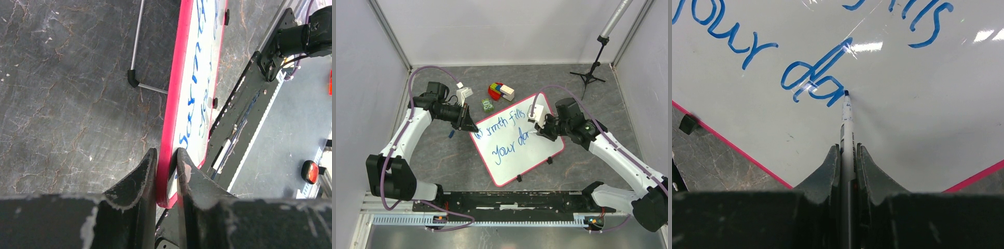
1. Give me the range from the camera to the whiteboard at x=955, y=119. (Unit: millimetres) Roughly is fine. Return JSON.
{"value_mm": 165}
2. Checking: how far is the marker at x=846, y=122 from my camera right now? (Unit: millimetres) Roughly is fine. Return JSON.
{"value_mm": 155}
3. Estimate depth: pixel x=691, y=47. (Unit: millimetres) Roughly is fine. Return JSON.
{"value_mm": 208}
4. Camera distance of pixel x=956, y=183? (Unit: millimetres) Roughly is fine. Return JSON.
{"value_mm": 196}
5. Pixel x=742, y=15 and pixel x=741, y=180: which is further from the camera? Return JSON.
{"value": "pixel x=741, y=180"}
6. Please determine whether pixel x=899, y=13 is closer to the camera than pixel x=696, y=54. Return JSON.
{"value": true}
